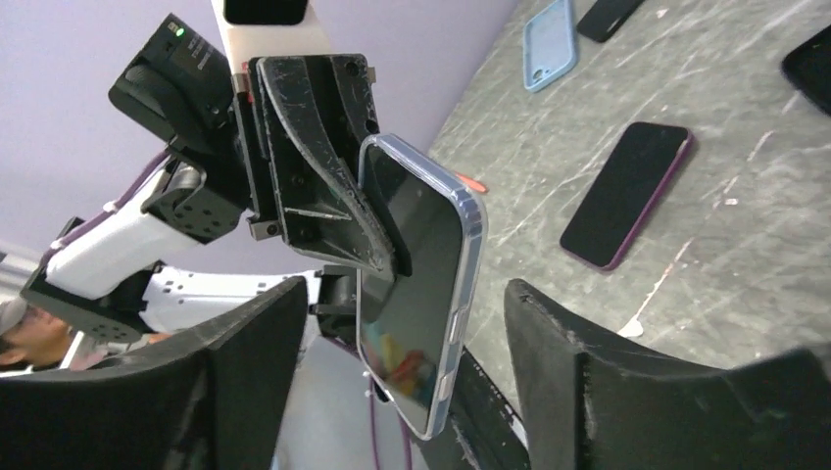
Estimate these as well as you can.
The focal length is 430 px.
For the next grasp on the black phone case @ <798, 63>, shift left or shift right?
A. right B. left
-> A
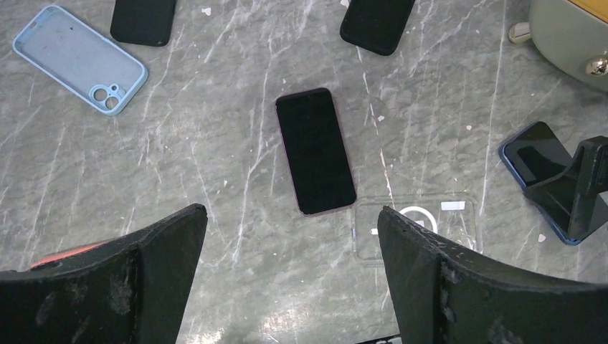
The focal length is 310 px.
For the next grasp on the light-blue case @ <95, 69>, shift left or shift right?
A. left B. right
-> A
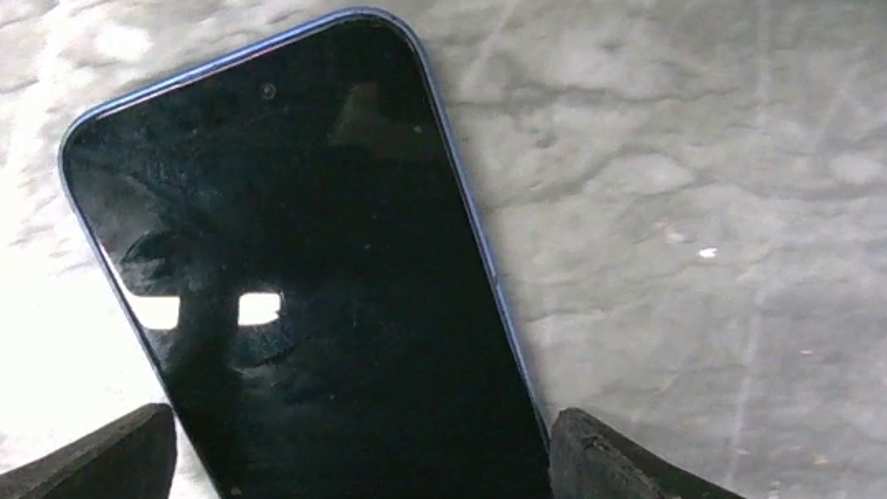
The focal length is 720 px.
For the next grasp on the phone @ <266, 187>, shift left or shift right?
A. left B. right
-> A
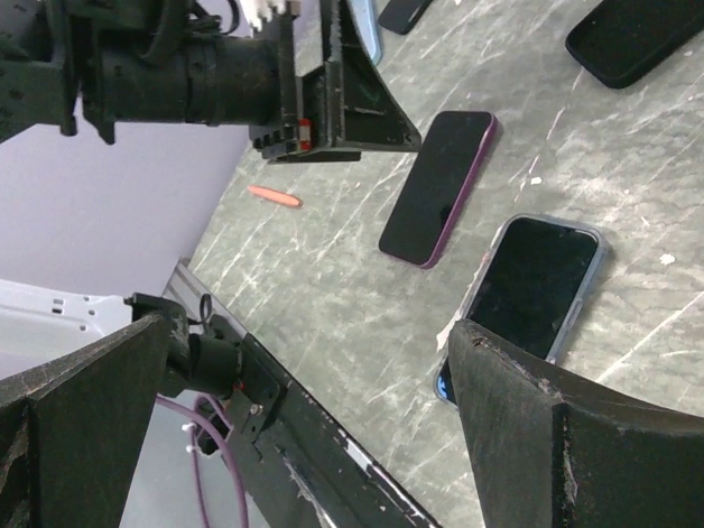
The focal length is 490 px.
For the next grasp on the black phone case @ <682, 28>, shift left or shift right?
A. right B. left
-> A
